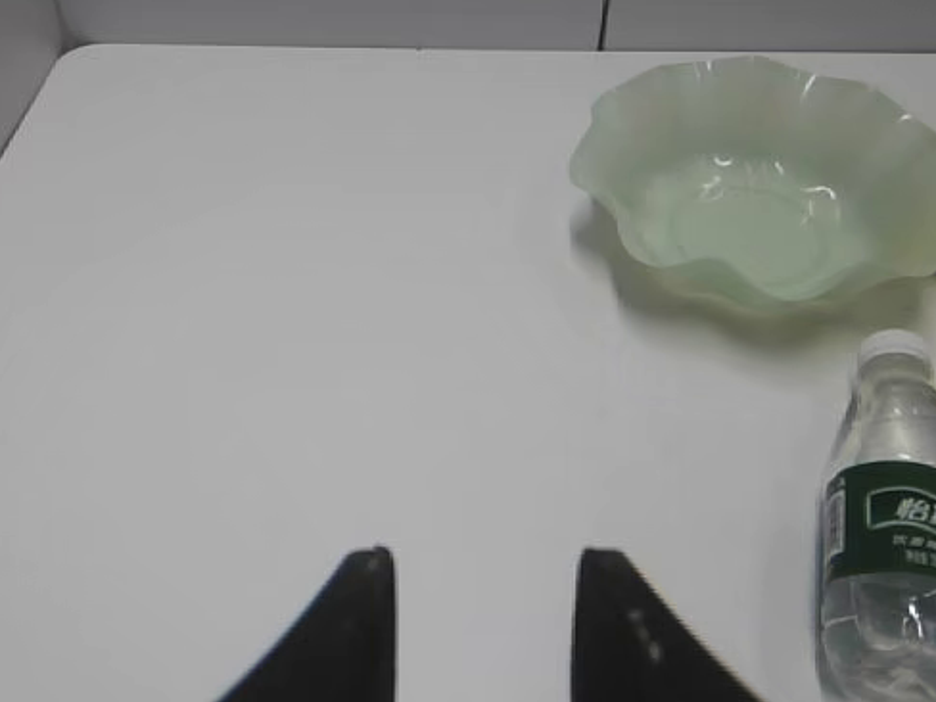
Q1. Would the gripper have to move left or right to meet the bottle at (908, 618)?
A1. With respect to the fingers, the bottle at (908, 618) is located on the right.

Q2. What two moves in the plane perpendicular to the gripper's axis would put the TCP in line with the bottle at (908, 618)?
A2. The in-plane displacement from the gripper axis to the bottle at (908, 618) amounts to 15.5 cm right and 13.0 cm down.

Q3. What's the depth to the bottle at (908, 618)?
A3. The distance between the lens and the bottle at (908, 618) is 33.9 cm.

